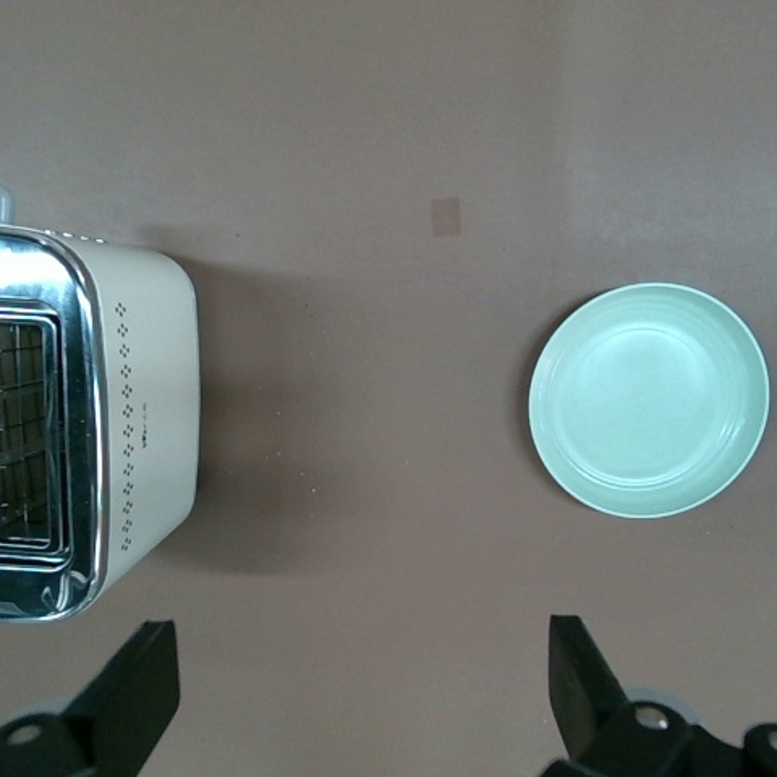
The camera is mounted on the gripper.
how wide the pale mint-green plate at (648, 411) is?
7.8 in
